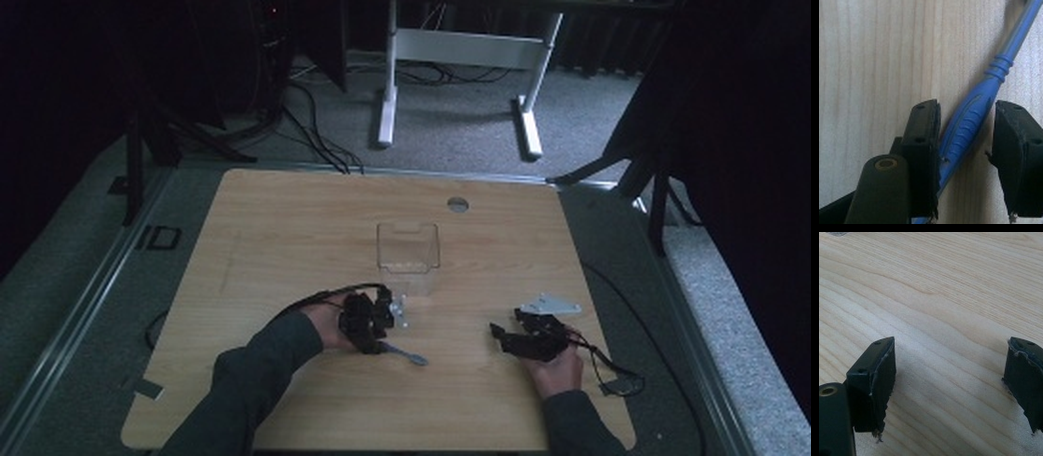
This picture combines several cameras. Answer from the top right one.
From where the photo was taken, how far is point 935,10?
0.115 meters

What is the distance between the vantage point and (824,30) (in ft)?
0.384

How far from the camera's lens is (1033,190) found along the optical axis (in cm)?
7.3

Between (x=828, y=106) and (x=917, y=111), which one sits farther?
(x=828, y=106)

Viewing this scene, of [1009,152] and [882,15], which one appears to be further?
[882,15]

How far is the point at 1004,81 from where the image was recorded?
0.364 feet

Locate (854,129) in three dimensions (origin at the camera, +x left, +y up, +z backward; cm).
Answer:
(3.3, -0.8, -11.7)

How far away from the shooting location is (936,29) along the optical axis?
0.115 metres

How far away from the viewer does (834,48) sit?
0.117 meters

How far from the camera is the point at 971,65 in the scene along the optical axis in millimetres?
114

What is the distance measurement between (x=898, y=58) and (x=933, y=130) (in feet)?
0.153

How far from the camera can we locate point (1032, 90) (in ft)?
0.370

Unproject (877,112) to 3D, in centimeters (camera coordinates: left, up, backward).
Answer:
(2.3, 0.0, -11.6)

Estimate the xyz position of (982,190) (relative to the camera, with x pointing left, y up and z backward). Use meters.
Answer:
(-0.023, -0.034, -0.114)

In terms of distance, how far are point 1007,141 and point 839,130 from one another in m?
0.073

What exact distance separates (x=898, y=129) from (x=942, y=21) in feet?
0.166

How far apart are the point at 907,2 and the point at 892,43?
18 mm

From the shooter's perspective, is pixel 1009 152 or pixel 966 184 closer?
pixel 1009 152

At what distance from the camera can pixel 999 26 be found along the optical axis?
0.371 feet

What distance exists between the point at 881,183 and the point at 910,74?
0.061 m

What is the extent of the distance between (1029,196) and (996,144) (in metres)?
0.023
